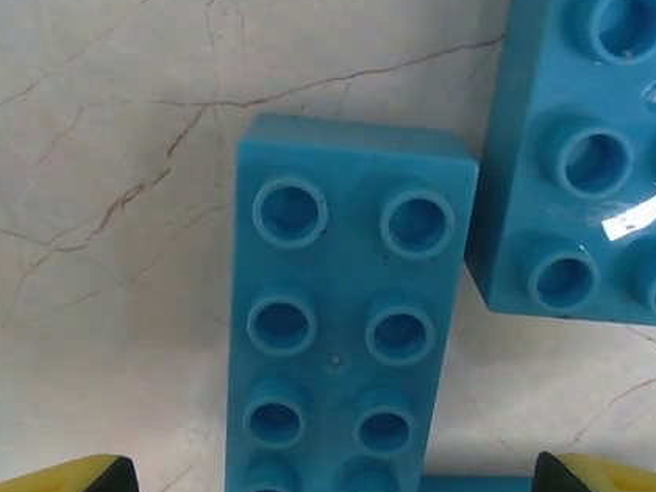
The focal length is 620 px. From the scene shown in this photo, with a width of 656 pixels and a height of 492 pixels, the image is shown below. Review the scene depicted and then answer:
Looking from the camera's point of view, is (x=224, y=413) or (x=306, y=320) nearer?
(x=306, y=320)

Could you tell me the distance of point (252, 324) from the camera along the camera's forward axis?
8.2cm

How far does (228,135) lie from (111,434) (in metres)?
0.064

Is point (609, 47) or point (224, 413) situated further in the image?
point (224, 413)

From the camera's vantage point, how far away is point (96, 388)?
0.114 metres

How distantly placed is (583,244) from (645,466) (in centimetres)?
6.5

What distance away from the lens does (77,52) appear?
92 millimetres

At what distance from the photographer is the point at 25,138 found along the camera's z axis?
0.318 feet

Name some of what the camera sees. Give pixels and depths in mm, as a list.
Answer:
- larger blue lego (644, 97): 75 mm

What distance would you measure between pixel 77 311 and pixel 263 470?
0.144ft

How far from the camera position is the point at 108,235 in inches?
4.06

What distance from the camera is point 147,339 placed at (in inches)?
4.35

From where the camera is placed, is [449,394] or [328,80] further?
[449,394]

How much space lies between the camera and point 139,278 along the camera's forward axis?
10.6 cm

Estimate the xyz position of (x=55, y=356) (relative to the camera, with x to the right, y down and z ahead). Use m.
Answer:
(-0.050, 0.020, 0.112)

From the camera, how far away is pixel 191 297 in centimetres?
10.7

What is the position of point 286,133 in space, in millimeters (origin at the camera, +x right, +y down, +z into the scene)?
(-6, -15, 83)

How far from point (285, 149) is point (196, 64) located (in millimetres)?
26
